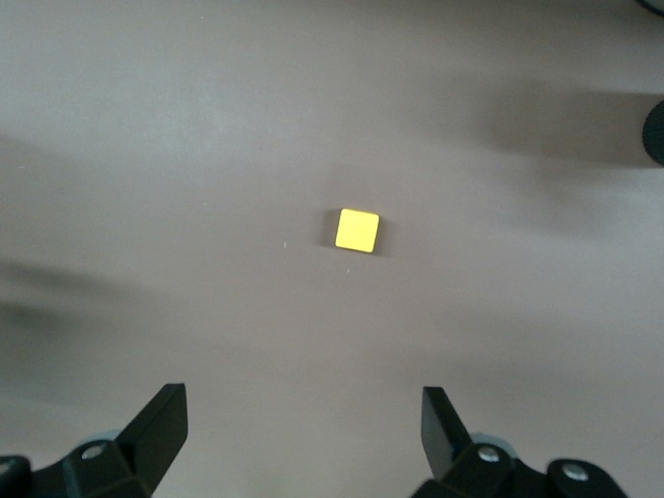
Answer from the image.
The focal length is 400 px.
**Question:** Which way and how far, on each of its three axes, should the hand travel to reach the block at (x=358, y=228) in inches? Round it. Answer in JSON. Use signs: + is right and down and forward.
**Answer:** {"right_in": 2, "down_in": -2, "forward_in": 14}

